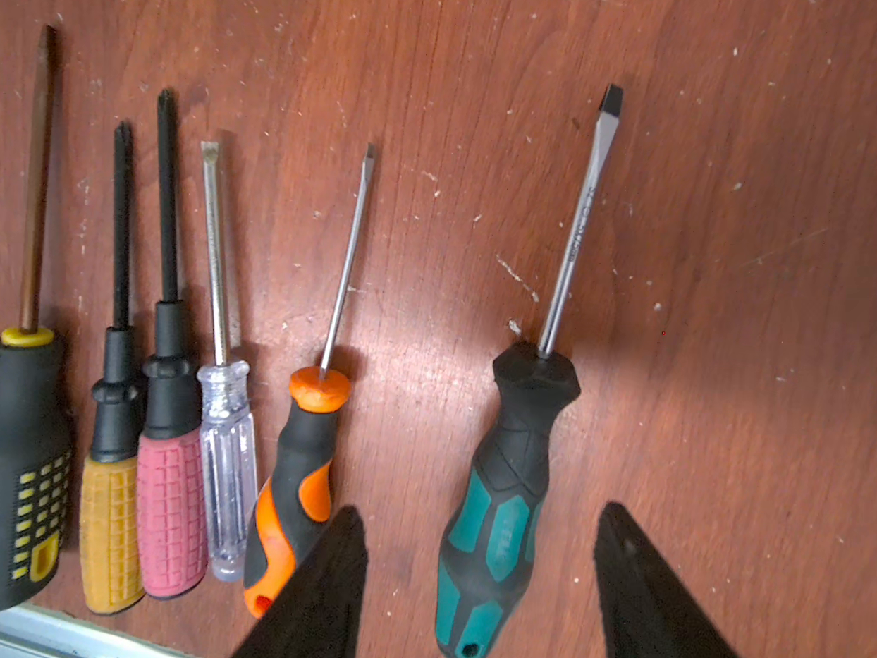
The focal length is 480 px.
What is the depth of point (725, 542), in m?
0.164
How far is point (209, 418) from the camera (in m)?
0.162
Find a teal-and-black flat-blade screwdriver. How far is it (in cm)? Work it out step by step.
Position in the image: (512, 485)
Endpoints: (493, 364), (581, 388)
Size in pixels = sqrt((581 - 493)**2 + (388 - 364)**2) = 91 px
Actual size ~ 2.7 cm
Distance = focal length * actual size / size in pixels = 480 * 2.7 / 91 = 14.2 cm
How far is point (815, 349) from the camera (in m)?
0.151
